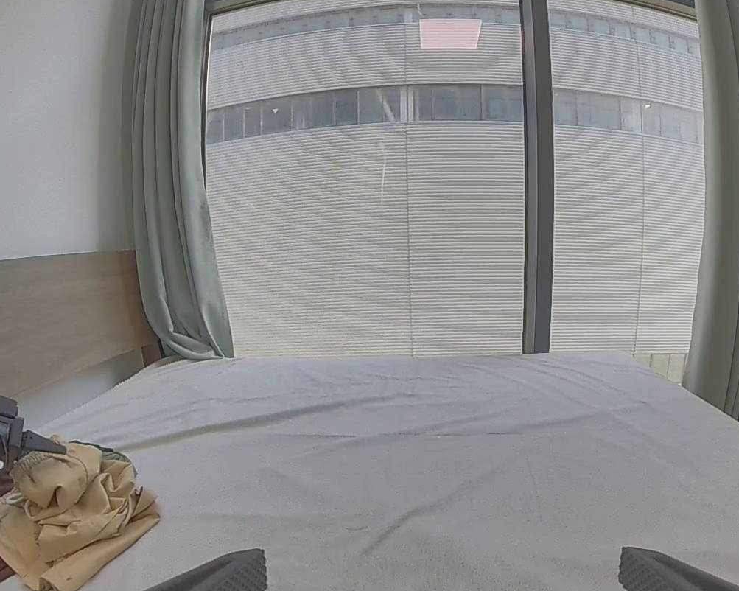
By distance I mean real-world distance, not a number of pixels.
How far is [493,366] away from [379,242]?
687mm

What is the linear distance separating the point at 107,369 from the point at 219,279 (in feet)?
1.884

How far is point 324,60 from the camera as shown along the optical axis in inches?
60.79

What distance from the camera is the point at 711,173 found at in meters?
1.105

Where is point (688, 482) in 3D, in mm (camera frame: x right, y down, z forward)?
(536, 304, 452)

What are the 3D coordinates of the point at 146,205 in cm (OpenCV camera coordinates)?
(-89.9, -37.5, 147.3)

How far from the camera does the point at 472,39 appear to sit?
1451 mm

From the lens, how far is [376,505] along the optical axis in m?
0.540

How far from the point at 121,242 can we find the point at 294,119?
0.862 m

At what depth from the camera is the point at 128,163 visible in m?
1.495

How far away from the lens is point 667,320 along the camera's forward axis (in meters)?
1.284

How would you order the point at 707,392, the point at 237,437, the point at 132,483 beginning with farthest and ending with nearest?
the point at 707,392, the point at 237,437, the point at 132,483

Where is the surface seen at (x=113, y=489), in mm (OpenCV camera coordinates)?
(-448, 302, 546)

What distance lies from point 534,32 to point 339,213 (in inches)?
41.78

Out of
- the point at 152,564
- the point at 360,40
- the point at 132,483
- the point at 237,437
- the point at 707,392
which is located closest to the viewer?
the point at 152,564

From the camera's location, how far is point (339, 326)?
1.633m

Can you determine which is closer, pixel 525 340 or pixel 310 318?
pixel 525 340

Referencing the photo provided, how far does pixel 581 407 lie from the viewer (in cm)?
82.2

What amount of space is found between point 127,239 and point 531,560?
5.822ft

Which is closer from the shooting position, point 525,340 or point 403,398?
point 403,398

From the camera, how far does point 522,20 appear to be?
138.4cm

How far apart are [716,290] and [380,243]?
53.97 inches
